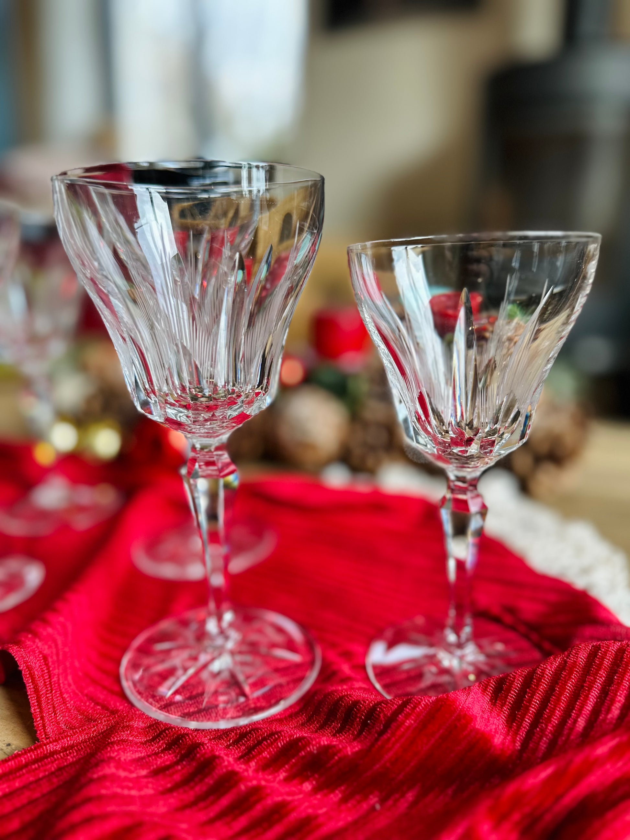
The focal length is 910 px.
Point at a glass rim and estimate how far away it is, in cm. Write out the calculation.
Location: (181, 163)
Edge pixels: (53, 175), (322, 175)
Apparent size = 322 - 53 = 269 px
Actual size ≈ 8.1 cm
Depth = focal length · actual size / apparent size = 910 · 8.1 / 269 = 27.4 cm
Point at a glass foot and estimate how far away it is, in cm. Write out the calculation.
Location: (219, 667)
Edge pixels: (120, 679), (320, 657)
Apparent size = √((320 - 120)² + (679 - 657)²) = 201 px
Actual size ≈ 6.9 cm
Depth = focal length · actual size / apparent size = 910 · 6.9 / 201 = 31.2 cm
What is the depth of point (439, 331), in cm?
28.7
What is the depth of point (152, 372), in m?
0.292
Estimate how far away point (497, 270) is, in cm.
28.2
